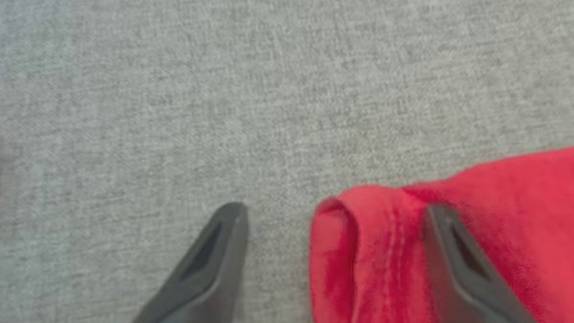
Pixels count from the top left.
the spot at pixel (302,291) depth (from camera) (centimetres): 9.4
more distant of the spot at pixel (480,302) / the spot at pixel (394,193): spot at pixel (394,193)
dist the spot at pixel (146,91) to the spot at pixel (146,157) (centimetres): 1.8
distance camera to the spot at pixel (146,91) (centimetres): 11.8
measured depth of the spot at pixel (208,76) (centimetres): 11.8
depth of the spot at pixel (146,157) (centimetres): 11.0
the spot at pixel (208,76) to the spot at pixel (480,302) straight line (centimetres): 8.1
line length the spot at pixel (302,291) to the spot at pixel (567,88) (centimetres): 7.9
